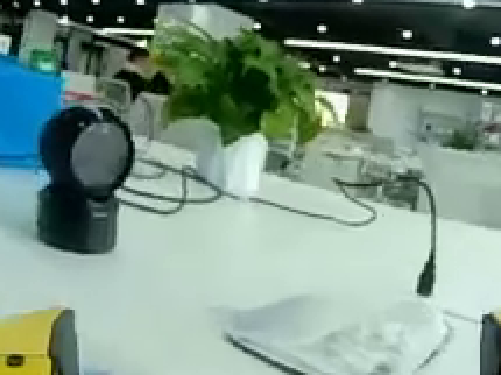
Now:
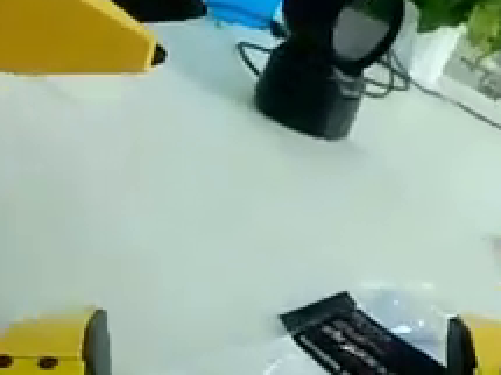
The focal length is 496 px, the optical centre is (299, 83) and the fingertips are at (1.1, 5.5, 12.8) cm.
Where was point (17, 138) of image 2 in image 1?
out of view
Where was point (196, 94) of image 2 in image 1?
out of view
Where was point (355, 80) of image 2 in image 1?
[104, 204]
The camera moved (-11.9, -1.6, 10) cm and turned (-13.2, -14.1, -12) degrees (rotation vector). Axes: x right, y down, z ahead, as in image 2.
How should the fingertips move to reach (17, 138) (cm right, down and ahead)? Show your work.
In image 1: out of view, so can't triangulate
Depth ≈ 19.9 cm
Right of the camera ≈ -12.9 cm
Down from the camera ≈ 2.5 cm
From the fingertips = (right, down, depth) - fingertips = (-12.9, 2.5, 19.9) - (1.1, 5.5, 12.8) = (-14.0, -3.0, 7.1) cm
Between the fingers? no
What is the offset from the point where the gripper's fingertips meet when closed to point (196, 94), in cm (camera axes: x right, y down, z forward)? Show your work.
In image 1: out of view, so can't triangulate
Depth ≈ 35.2 cm
Right of the camera = (x - centre x) · depth / focal length = (196 - 299) · 35.2 / 496 = -7.3 cm
Down from the camera = (y - centre y) · depth / focal length = (94 - 83) · 35.2 / 496 = 0.8 cm
From the fingertips = (right, down, depth) - fingertips = (-7.3, 0.8, 35.2) - (1.1, 5.5, 12.8) = (-8.4, -4.7, 22.4) cm
Between the fingers? no
